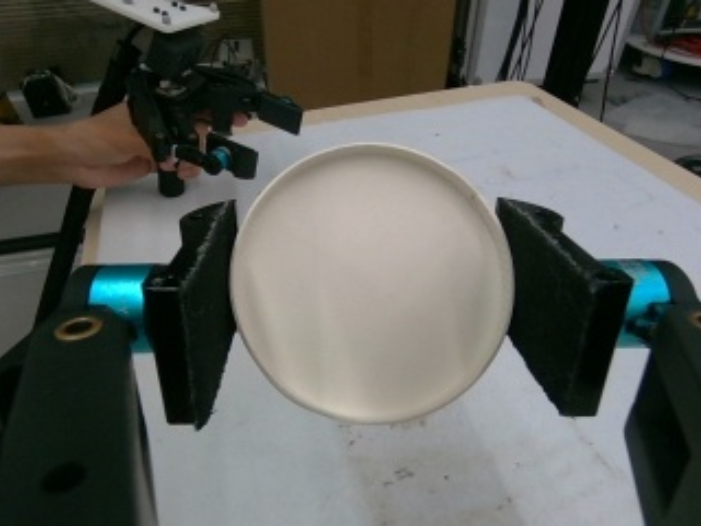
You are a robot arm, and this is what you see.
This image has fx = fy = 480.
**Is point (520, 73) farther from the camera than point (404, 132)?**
Yes

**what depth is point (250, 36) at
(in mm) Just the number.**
2241

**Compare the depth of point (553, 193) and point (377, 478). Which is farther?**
point (553, 193)

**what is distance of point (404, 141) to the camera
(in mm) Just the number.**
521

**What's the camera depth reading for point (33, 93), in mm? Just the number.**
2009

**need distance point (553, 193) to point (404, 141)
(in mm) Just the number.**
166

